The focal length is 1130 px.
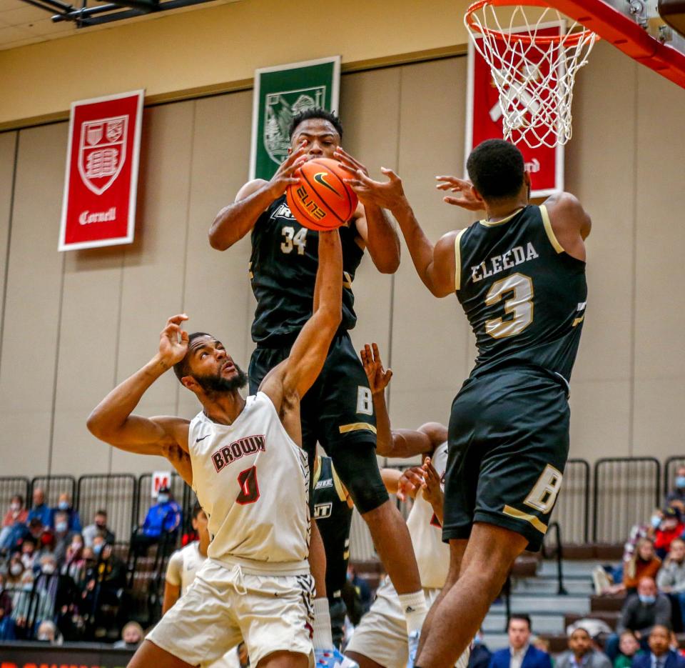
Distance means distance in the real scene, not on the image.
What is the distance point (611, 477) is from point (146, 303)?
8.97 meters

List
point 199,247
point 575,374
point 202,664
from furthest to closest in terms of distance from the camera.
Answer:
point 199,247 → point 575,374 → point 202,664

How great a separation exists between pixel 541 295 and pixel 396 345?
42.8 feet

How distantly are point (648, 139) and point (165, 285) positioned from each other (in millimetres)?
8788

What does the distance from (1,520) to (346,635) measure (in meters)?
12.0

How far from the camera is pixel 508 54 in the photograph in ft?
46.9

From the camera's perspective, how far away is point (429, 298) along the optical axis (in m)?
18.1

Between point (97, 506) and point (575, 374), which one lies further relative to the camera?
point (97, 506)

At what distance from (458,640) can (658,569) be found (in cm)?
946

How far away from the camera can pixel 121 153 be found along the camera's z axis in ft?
68.0

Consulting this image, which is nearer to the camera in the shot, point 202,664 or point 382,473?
point 202,664

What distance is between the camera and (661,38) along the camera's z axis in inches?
248

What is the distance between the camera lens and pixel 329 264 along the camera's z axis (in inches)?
230

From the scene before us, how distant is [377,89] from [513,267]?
14145mm

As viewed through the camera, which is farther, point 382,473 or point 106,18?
point 106,18

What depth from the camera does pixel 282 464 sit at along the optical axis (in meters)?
5.57

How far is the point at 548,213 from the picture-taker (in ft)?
17.0

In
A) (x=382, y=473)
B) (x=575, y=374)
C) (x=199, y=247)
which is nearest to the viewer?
(x=382, y=473)

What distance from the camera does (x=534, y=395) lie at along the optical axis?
5.02 m

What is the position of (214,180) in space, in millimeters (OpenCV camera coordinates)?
(-2290, -2742, 20172)

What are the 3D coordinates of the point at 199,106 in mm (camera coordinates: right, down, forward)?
(-2615, -4160, 20625)

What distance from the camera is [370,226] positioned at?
239 inches

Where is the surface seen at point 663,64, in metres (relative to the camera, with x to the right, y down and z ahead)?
(1.81, -1.52, 6.37)
